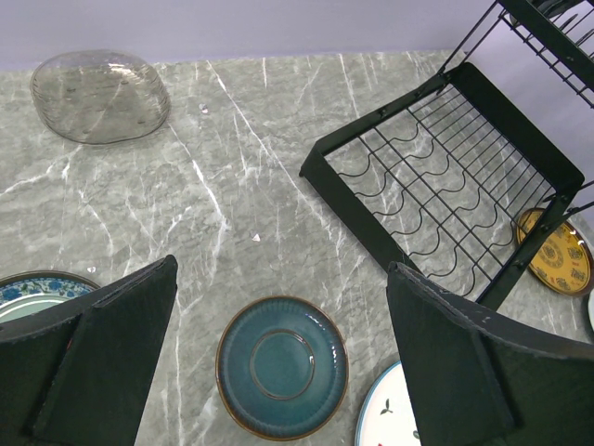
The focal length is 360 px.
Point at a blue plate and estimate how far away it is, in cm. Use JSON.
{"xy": [281, 353], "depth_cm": 38.4}
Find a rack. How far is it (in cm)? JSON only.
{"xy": [432, 178], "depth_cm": 57.3}
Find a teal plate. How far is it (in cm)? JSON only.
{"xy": [28, 293], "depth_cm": 33.1}
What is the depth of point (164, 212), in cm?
41.6
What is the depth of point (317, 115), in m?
0.557
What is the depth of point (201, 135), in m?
0.476
